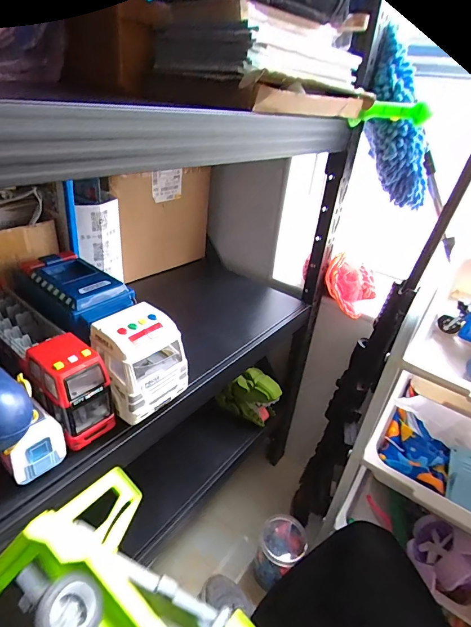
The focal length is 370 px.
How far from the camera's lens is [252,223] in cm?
82.9

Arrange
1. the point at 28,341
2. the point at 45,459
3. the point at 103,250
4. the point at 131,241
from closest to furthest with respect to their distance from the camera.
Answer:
the point at 45,459, the point at 28,341, the point at 103,250, the point at 131,241

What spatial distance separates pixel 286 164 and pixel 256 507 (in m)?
0.856

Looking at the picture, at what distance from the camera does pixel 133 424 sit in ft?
1.481

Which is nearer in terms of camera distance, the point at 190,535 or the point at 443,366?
the point at 443,366

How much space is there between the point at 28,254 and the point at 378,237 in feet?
2.292

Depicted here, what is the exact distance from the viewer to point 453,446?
1.884 feet

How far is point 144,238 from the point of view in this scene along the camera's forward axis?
2.533ft

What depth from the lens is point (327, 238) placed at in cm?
72.4

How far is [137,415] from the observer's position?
450mm

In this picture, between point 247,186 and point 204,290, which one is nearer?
point 247,186

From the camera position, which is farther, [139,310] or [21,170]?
[21,170]

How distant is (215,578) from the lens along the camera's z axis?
30.19 inches

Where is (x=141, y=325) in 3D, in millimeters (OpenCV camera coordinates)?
(-114, 15, 448)

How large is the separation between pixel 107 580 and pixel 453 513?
43.8 centimetres

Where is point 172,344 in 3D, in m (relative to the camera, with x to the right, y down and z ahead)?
(-0.082, 0.040, 0.477)

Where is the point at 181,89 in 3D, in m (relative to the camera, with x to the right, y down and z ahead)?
(-0.072, -0.298, 0.491)

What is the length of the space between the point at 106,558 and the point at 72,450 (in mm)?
182

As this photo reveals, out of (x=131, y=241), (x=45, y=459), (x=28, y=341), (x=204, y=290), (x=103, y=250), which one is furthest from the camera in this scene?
(x=204, y=290)

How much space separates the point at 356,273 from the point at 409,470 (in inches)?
15.14

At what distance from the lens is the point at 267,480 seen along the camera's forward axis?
1034 mm

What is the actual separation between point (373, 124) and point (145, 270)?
0.517 metres

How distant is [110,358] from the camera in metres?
0.439
